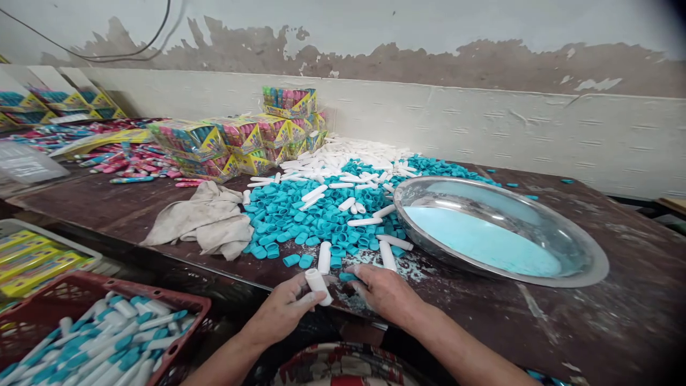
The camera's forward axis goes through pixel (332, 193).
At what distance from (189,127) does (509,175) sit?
4.225ft

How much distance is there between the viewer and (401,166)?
71.7cm

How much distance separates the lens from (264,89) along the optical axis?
603mm

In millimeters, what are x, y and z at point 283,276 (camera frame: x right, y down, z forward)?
(-93, 211, 322)

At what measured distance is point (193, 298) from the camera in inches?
17.65

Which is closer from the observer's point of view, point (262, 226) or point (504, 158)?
point (262, 226)

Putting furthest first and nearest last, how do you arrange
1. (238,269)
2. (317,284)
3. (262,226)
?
(262,226), (238,269), (317,284)

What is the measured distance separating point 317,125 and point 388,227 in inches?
27.54

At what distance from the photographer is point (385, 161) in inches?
28.95

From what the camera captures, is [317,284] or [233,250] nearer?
[317,284]

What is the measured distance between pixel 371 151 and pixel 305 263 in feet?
2.261

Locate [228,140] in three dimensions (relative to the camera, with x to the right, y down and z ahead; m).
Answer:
(-0.329, -0.226, 0.534)

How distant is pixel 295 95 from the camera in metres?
0.572

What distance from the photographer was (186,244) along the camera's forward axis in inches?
14.63

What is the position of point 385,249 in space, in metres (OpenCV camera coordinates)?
(0.119, 0.163, 0.373)

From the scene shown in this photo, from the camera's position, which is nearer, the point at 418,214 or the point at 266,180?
the point at 418,214

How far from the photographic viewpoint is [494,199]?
18.15 inches

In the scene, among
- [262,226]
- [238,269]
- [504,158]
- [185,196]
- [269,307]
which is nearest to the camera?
[269,307]

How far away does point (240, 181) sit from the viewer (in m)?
0.596

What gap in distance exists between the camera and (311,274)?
0.811 feet

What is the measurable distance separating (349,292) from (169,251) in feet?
1.276

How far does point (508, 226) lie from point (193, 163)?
93.9 cm

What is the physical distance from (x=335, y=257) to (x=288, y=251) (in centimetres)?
10.4
